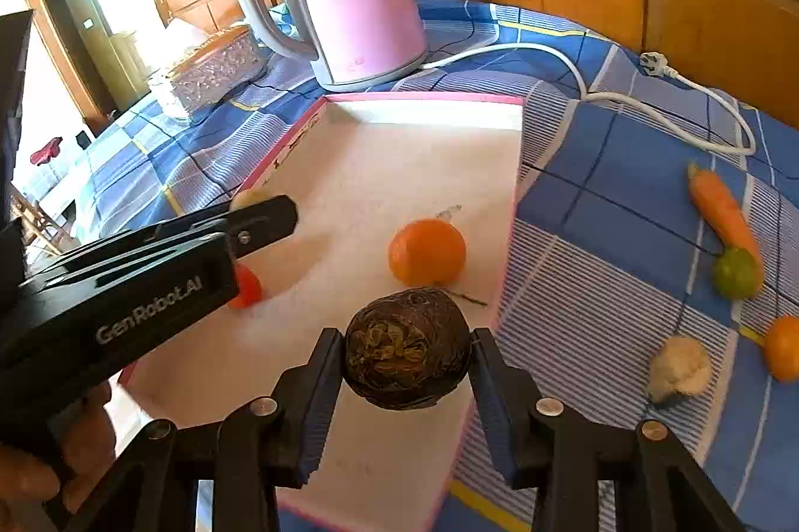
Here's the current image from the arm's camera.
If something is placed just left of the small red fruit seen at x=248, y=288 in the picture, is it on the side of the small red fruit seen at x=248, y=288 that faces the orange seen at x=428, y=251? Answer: No
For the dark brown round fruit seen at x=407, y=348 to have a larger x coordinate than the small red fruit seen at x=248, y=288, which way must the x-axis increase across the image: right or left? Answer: Right
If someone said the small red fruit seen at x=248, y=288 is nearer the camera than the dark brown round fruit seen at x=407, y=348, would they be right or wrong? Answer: Wrong
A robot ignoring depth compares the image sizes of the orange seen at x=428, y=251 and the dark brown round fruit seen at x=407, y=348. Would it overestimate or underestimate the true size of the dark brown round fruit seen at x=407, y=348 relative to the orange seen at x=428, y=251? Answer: Overestimate
